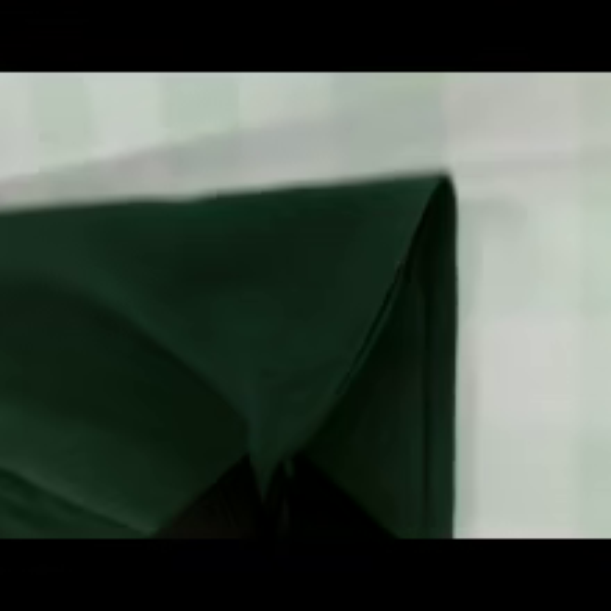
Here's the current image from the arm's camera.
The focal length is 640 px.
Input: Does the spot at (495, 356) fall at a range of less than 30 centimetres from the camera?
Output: Yes
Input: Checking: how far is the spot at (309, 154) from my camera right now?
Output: 23.6 centimetres, roughly.
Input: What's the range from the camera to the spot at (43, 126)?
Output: The depth is 29.4 centimetres.
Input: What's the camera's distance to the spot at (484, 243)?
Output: Roughly 21.4 centimetres.
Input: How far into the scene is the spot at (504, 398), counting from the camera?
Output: The camera is 22.3 centimetres from the spot at (504, 398).
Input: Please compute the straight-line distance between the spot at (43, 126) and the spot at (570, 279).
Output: Roughly 23.5 centimetres in a straight line.
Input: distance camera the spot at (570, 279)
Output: 20.4 centimetres.
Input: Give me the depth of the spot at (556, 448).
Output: That's 21.8 centimetres.
